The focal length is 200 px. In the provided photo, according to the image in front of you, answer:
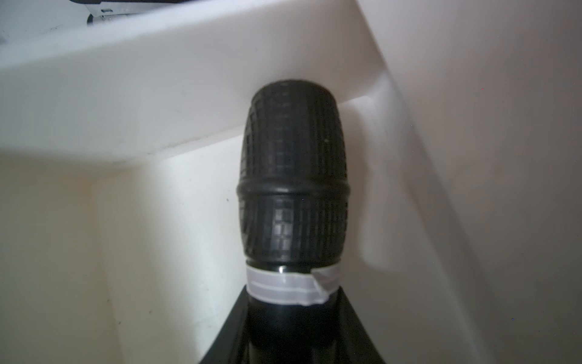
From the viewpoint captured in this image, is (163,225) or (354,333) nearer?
(354,333)

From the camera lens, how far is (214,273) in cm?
10.9

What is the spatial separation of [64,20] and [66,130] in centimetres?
21.5

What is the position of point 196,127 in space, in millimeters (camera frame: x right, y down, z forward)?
(-48, -25, 101)

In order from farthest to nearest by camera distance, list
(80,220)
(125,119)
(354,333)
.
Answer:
(80,220) > (125,119) > (354,333)

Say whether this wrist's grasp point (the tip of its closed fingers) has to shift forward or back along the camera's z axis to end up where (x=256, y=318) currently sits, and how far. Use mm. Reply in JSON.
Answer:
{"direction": "back", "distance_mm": 30}

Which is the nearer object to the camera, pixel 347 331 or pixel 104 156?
pixel 347 331

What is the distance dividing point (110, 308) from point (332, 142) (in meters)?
0.132

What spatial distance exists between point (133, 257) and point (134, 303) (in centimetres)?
2.1

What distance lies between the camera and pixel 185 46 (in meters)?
0.061

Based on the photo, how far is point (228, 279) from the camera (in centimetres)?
10.9

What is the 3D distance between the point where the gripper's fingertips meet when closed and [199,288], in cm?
5.1

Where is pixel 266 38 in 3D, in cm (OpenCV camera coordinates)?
(-0.9, -4.4, 6.7)

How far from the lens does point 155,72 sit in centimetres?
6.6

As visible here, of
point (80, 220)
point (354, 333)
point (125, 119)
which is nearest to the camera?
point (354, 333)

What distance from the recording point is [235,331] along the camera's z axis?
6.1 centimetres

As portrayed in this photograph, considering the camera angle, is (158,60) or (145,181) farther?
(145,181)

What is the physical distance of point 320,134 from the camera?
0.221 feet

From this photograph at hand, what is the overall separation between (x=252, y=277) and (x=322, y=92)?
0.204 ft

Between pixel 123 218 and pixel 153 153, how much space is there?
0.118 feet

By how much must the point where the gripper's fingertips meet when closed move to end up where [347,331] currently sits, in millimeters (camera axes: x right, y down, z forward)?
(16, -8, -34)

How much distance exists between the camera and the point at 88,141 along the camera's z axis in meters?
0.087

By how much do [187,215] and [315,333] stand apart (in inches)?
3.35

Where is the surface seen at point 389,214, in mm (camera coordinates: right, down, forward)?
(55, 18, 117)

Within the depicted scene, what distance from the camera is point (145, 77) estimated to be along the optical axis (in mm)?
67

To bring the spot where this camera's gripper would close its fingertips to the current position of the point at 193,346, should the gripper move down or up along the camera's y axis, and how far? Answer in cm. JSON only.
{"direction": "down", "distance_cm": 2.8}

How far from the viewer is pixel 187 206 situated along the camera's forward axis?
0.112 m
